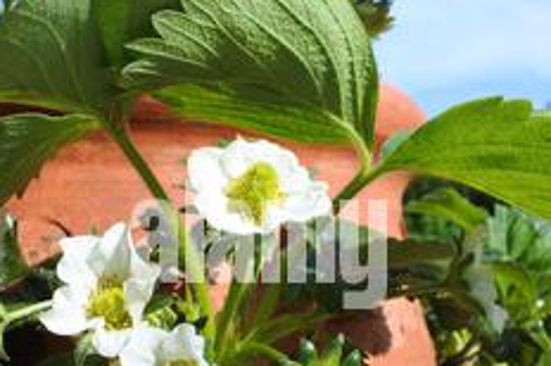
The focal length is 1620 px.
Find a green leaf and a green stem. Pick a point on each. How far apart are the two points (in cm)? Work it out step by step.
Green leaf: pixel (528, 172), depth ≈ 35.3 cm
Green stem: pixel (179, 222), depth ≈ 38.0 cm
Difference in the image plane ≈ 7.8 cm
Depth difference = 38.0 - 35.3 = 2.7 cm
Total distance = √(difference in the image plane² + depth difference²) = √(7.8² + 2.7²) = 8.3 cm
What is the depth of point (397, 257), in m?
0.41
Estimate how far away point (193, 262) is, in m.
0.38
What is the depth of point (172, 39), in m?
0.34
